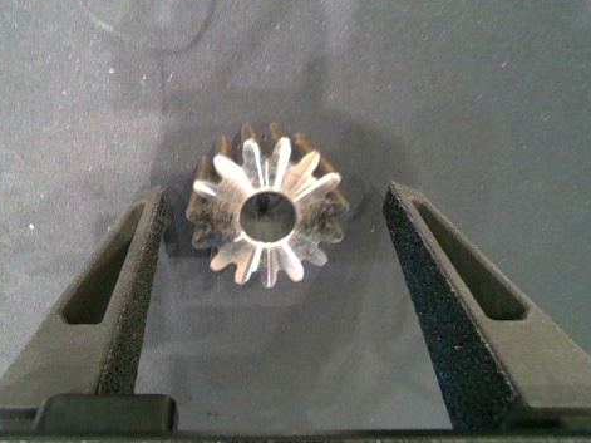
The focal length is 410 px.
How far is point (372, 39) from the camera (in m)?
0.11
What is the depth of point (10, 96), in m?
0.12
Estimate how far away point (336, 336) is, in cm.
15.2
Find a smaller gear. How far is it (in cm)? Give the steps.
Pixel: (279, 229)
Opposite edges: (216, 154), (314, 264)
Size in the image = √((314 - 216)² + (264 - 154)²) = 147 px
Physical size ≈ 4.0 cm
Distance = focal length · physical size / size in the image = 410 · 4.0 / 147 = 11.2 cm
